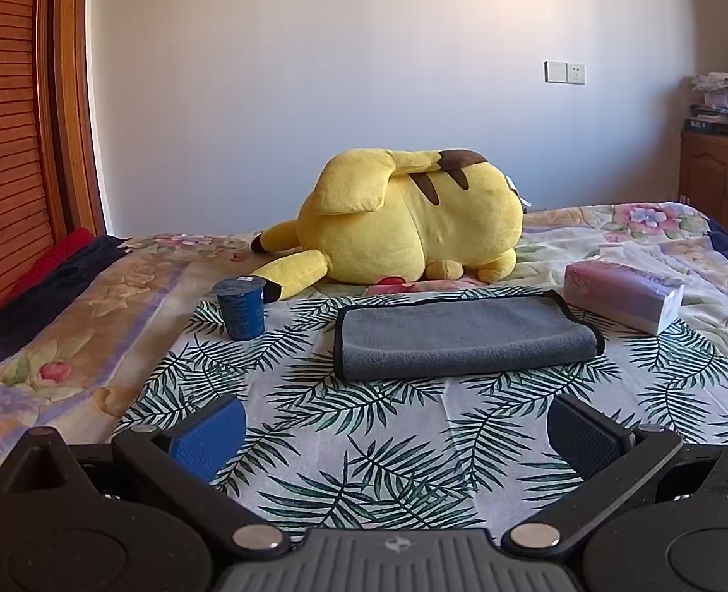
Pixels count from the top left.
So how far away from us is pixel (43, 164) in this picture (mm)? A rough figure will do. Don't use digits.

Seven hundred twenty-nine millimetres.

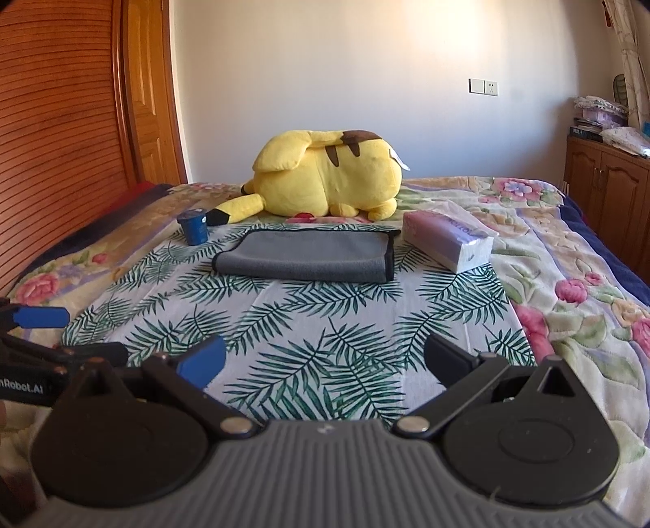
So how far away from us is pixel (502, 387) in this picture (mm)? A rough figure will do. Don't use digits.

Seventy-four millimetres.

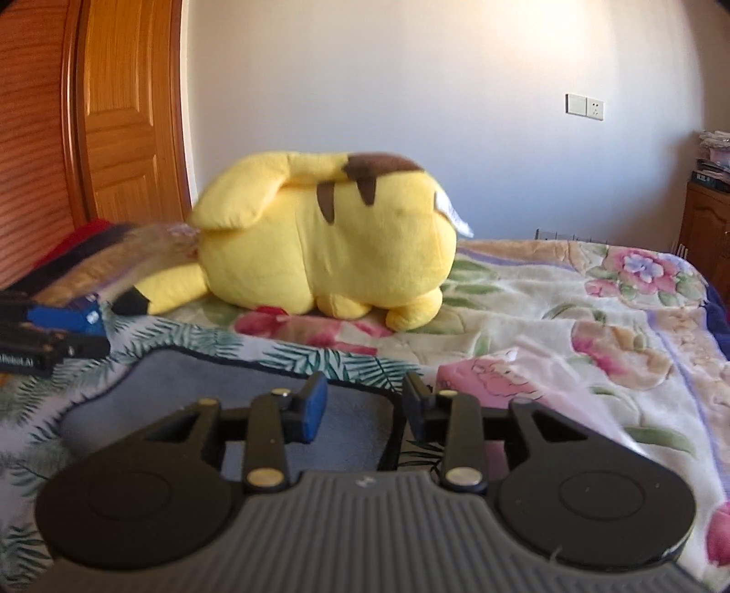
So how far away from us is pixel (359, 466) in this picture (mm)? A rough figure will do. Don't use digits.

Two hundred nine millimetres.

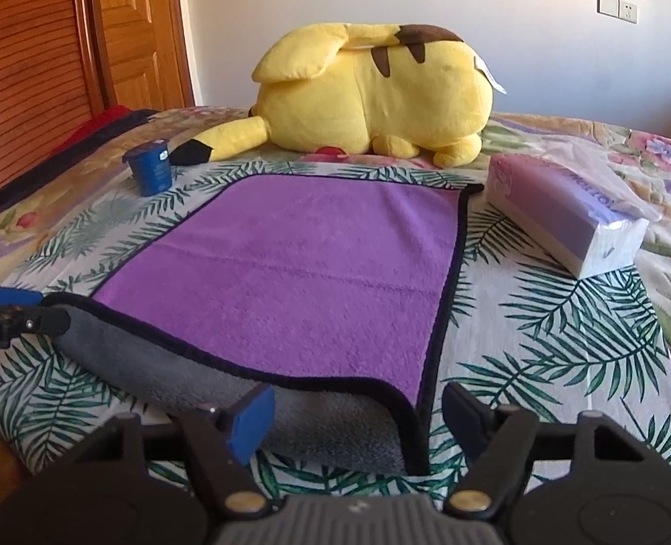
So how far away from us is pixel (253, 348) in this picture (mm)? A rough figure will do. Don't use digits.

Two hundred twenty-nine millimetres.

